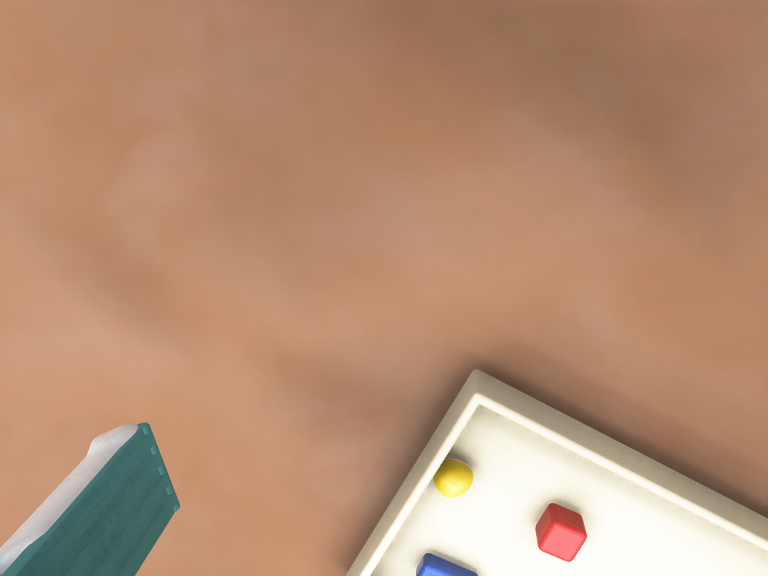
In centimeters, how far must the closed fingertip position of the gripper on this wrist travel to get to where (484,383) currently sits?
4.6

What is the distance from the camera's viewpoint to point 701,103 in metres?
0.191

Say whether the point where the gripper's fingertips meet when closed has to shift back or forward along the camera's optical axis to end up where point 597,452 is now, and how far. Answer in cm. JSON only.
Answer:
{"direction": "forward", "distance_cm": 3.9}

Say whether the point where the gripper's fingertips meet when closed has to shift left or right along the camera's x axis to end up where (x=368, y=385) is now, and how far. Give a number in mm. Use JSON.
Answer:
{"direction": "left", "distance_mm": 21}

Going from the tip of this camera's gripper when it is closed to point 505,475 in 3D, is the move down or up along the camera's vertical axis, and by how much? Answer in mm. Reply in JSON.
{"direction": "down", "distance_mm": 31}

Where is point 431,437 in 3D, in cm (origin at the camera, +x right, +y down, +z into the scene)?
(1.5, 4.7, 22.9)

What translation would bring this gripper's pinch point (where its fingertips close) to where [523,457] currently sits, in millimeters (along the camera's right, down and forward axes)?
(27, 25, 57)

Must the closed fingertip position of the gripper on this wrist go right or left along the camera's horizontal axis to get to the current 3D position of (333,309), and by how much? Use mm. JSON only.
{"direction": "left", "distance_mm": 31}

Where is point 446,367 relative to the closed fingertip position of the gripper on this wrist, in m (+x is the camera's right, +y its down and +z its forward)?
(0.003, -0.004, 0.053)

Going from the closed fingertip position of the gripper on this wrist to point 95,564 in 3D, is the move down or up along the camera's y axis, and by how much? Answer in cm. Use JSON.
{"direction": "down", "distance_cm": 2.7}

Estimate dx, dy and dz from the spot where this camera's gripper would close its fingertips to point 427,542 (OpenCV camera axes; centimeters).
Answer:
(-0.2, 5.6, 7.0)

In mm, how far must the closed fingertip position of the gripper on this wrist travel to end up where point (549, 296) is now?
59

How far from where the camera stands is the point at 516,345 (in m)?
0.218

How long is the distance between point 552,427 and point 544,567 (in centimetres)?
5.9

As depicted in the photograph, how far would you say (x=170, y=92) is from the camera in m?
0.204

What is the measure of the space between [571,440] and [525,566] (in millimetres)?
58

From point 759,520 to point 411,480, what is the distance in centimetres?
10.6

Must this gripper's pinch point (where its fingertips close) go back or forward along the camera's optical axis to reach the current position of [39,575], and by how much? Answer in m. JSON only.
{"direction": "back", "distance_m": 0.040}

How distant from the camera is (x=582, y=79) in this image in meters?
0.192

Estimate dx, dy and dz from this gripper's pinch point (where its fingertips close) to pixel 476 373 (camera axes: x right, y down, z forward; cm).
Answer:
(1.2, -0.2, 4.8)
